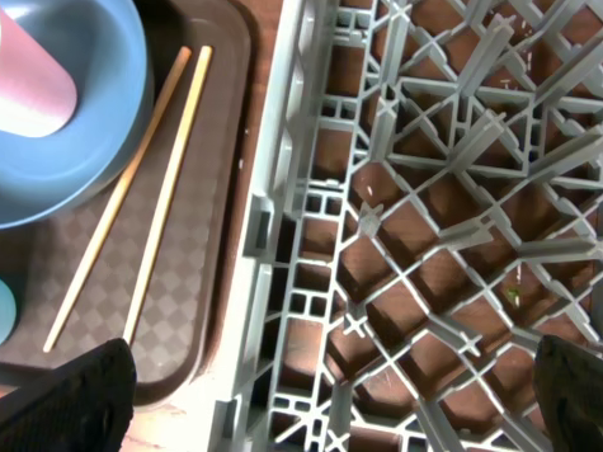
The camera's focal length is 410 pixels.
### Does the TCP fall short of the bowl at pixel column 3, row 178 after 89mm along its heading?
Yes

### From the jaws, how far left or right is the bowl (millimeters)? No need to be exact.
Left by 242mm

